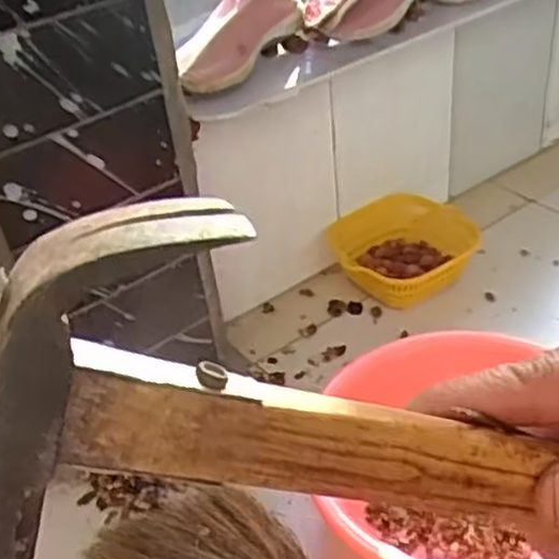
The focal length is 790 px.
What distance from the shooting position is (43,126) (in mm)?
759

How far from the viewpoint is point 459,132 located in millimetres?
1435

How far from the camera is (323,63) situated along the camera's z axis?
1.128 meters

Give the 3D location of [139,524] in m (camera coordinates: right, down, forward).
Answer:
(-0.157, 0.275, 0.886)

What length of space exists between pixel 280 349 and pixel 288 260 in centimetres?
13.6

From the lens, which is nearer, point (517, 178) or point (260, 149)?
point (260, 149)

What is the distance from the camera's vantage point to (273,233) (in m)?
1.158

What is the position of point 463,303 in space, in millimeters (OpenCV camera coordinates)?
(276, 36, 1187)

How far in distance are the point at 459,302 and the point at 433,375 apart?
0.257 metres

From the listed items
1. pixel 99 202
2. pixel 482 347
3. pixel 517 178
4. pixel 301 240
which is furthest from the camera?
pixel 517 178

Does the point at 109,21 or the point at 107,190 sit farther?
the point at 107,190

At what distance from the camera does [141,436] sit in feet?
0.544

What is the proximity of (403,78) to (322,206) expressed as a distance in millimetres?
260

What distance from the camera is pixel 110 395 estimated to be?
16.1 centimetres

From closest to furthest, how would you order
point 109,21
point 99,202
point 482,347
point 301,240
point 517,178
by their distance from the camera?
point 109,21
point 99,202
point 482,347
point 301,240
point 517,178

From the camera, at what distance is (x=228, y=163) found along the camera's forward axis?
1.029m

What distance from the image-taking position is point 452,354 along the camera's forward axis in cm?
96.5

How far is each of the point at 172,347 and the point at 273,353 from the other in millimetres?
193

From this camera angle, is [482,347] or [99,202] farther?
[482,347]

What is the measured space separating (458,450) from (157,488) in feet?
2.660

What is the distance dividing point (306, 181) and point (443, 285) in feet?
0.919

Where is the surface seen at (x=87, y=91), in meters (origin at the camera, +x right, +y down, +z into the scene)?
(-0.183, -0.179, 0.768)

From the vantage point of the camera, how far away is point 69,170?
79.7 centimetres
